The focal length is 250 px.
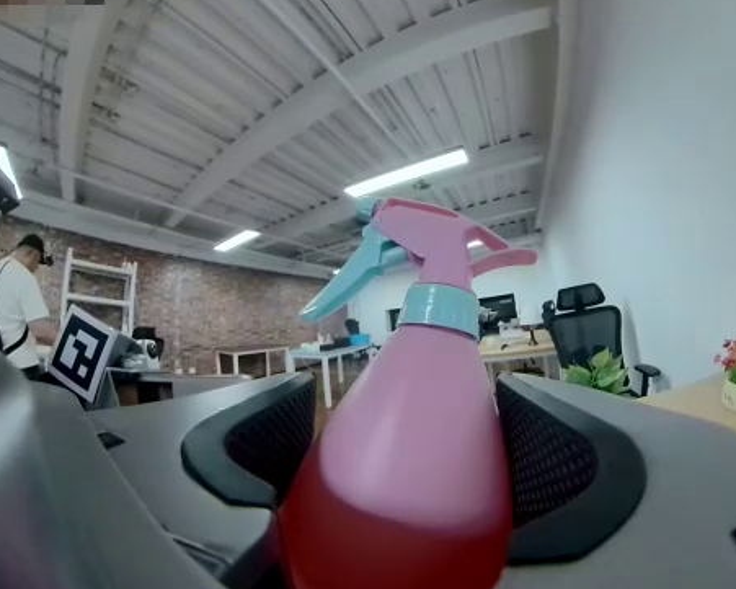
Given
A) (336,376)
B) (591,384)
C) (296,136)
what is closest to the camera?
(591,384)

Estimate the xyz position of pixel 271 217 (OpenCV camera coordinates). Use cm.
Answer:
(-283.5, -213.9, 677.1)

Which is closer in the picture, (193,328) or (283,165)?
(283,165)

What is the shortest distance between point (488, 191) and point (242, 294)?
8.552 metres

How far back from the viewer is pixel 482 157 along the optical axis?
153.80 inches

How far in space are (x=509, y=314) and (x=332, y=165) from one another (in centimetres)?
859.2

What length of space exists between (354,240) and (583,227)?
6.257 m

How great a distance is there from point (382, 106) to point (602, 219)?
11.295 ft

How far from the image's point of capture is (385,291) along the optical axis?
9310mm

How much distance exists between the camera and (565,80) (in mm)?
1571

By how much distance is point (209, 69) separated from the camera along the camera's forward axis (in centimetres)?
209.5

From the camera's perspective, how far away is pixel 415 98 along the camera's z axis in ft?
9.108

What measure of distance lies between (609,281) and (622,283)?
0.432 m

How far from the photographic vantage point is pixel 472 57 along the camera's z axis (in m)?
1.998

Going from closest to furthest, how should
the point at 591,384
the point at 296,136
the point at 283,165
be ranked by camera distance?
1. the point at 591,384
2. the point at 296,136
3. the point at 283,165

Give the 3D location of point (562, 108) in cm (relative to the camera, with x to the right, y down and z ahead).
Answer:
(247.3, -234.8, 199.4)

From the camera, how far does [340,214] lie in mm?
5821

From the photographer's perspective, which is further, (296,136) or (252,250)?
(252,250)

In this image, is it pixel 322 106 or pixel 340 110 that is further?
pixel 340 110

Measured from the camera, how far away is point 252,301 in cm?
862.4

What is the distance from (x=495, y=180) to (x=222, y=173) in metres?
5.977

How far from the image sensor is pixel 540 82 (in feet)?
6.690

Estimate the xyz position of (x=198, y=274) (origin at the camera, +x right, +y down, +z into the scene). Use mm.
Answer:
(-5305, -452, 7080)
